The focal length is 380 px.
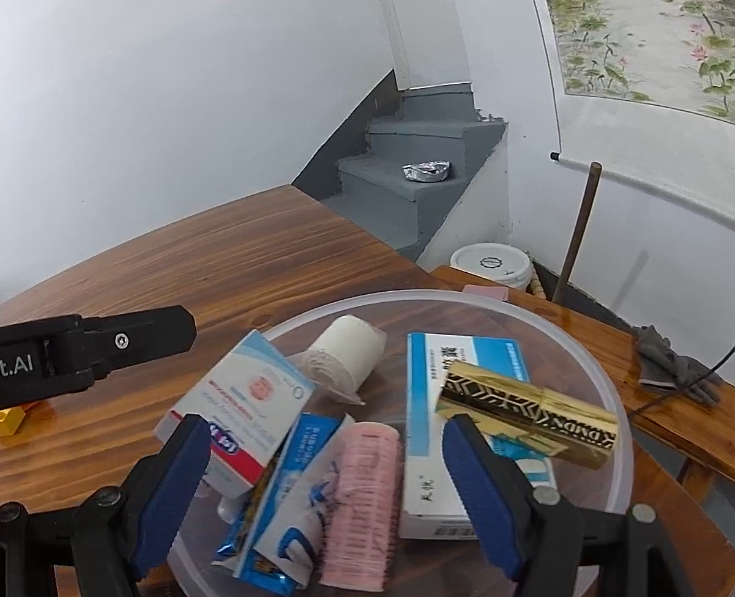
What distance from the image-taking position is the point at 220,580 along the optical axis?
109mm

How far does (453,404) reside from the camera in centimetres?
14.9

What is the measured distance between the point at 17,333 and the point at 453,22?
181.7 cm

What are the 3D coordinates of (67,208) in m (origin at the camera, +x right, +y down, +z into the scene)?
(-1.597, -0.529, 1.525)

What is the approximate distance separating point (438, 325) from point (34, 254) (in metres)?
2.322

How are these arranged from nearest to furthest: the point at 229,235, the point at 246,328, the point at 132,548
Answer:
the point at 132,548, the point at 246,328, the point at 229,235

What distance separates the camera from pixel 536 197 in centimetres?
124.6

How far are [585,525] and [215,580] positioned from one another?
0.426 feet

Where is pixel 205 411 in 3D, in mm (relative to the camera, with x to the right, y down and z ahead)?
(-66, 46, 139)

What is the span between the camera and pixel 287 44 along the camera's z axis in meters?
1.643

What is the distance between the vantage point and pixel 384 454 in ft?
0.473

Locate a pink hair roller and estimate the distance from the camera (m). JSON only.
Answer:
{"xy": [366, 512], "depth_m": 0.124}

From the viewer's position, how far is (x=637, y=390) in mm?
549

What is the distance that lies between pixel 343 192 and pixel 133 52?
1.426 metres

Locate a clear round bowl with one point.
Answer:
(602,380)

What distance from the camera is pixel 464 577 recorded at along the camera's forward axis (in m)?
0.119

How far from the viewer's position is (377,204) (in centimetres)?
165.0

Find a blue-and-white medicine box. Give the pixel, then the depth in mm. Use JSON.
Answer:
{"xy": [431, 441], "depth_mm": 147}

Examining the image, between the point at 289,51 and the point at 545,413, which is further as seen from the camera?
the point at 289,51

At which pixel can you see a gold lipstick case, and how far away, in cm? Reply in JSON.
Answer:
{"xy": [532, 417], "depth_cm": 13.4}

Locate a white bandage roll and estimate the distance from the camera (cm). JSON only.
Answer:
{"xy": [348, 353], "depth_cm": 20.9}

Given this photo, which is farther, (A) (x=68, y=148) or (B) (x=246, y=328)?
(A) (x=68, y=148)
